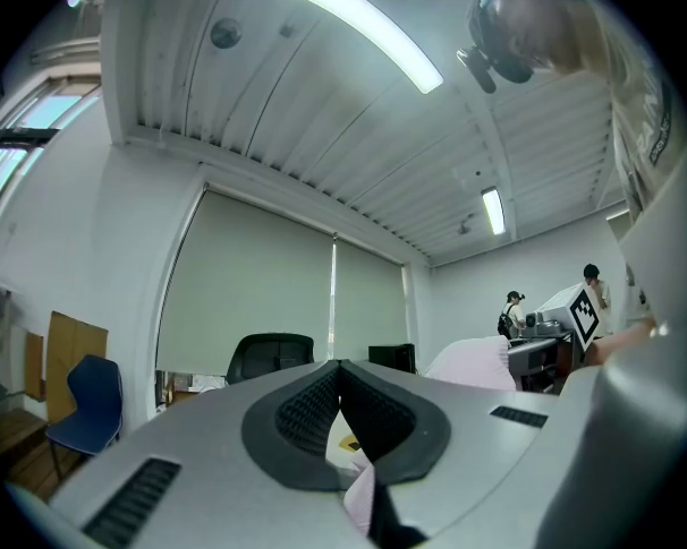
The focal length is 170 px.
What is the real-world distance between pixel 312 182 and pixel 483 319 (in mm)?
3864

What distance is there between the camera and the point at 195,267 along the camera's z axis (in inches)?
49.58

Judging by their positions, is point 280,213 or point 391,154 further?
point 280,213

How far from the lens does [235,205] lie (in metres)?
1.64

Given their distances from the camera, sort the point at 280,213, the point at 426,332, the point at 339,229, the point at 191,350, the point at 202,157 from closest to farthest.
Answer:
1. the point at 191,350
2. the point at 202,157
3. the point at 280,213
4. the point at 339,229
5. the point at 426,332

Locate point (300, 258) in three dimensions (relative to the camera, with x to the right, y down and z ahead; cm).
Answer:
(-51.3, -19.3, 202.5)

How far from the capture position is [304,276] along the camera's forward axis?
6.546 ft

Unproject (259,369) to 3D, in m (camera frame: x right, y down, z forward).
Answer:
(-0.276, 0.314, 0.483)

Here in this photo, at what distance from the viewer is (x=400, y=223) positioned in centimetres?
275.3

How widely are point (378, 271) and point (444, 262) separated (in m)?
1.88

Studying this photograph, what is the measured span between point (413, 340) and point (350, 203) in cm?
260.3

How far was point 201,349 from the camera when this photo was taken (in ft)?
3.72

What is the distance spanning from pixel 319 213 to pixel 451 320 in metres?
3.38

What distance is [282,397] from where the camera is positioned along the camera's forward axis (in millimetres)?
61

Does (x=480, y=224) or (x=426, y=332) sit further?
(x=426, y=332)

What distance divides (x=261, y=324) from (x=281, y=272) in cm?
60.3

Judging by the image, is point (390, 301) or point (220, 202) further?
point (390, 301)

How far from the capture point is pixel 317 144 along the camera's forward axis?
58.09 inches

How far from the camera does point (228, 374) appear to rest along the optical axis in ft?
1.42

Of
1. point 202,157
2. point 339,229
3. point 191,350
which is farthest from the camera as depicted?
point 339,229

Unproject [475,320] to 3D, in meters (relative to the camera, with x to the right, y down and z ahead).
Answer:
(2.676, 0.933, 2.924)

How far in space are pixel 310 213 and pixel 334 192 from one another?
0.44 metres

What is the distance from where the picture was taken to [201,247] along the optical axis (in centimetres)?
132.6
